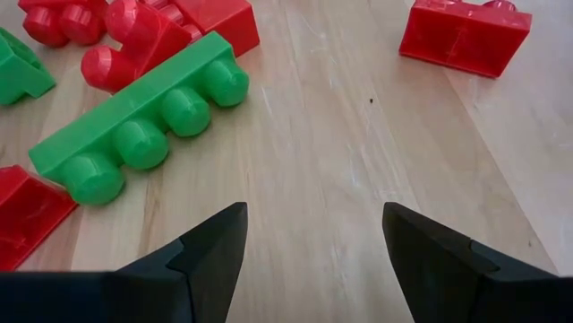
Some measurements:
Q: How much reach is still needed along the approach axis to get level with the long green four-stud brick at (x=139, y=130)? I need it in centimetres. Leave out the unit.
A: 6
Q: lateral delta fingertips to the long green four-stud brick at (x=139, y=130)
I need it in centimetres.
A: left 10
